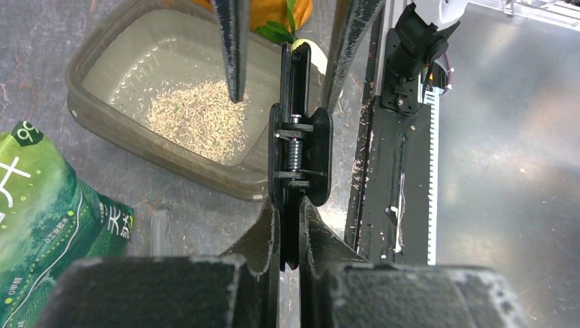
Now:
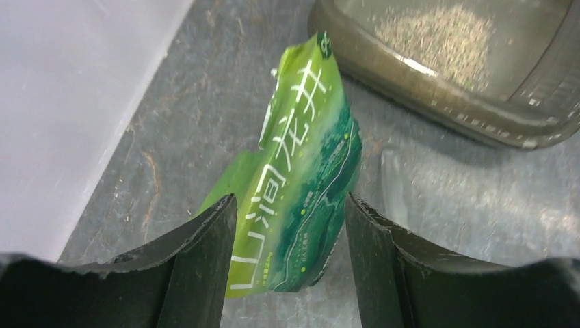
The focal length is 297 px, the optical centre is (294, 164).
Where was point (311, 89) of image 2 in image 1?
[2, 178]
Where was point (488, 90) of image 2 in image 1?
[244, 150]
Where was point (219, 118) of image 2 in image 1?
out of view
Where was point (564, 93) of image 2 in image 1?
hidden
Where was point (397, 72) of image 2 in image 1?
[147, 145]
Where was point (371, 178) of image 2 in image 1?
[145, 239]
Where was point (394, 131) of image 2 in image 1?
[168, 192]
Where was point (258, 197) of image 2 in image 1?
out of view
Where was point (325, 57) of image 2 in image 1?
[28, 144]
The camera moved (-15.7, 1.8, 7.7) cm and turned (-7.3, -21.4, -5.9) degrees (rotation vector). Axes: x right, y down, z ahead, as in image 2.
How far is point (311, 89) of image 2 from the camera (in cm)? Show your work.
Match in image 1: (2, 178)
Lens distortion: small
With the camera's turn undone = (2, 178) rotated by (7.3, 21.4, 5.9) degrees = (168, 122)
Parallax in x = 168 − 311 = -143 px
Pixels from centre = 168 − 294 = -126 px
Depth = (focal length × move right − pixels from centre × move ahead) / parallax = (297 × (-15.7) − (-126) × 7.7) / (-143) = (-4662.9 − (-970.2)) / (-143) = -3692.7 / (-143) = 25.8 cm
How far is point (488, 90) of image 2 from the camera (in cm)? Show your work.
Match in image 1: (244, 150)
Lens distortion: small
With the camera's turn undone = (244, 150) rotated by (7.3, 21.4, 5.9) degrees = (360, 112)
Parallax in x = 360 − 488 = -128 px
Pixels from centre = 360 − 294 = 66 px
Depth = (focal length × move right − pixels from centre × move ahead) / parallax = (297 × (-15.7) − 66 × 7.7) / (-128) = (-4662.9 − 508.2) / (-128) = -5171.1 / (-128) = 40.4 cm
